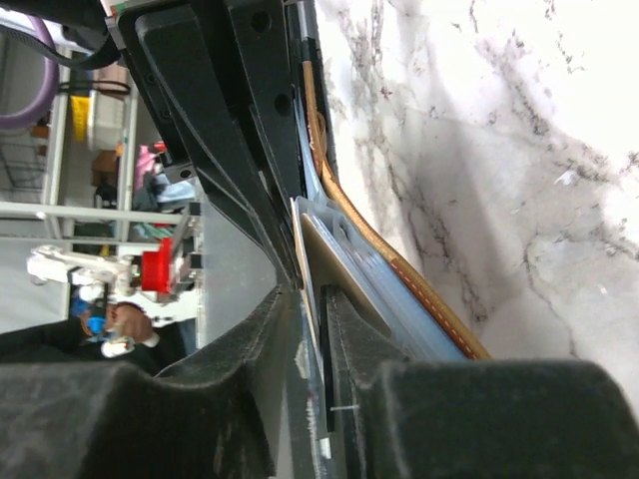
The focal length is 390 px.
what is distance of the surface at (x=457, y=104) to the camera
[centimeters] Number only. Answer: 22.2
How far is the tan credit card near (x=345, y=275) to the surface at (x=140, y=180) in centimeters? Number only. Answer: 215.4
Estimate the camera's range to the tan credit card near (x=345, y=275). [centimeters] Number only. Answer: 13.0
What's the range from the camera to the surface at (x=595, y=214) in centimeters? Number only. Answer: 15.5
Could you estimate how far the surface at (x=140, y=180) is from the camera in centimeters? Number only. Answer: 203.0
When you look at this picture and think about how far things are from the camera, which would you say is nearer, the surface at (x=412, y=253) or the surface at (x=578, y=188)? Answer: surface at (x=578, y=188)
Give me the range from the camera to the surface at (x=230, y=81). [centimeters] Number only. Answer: 16.3
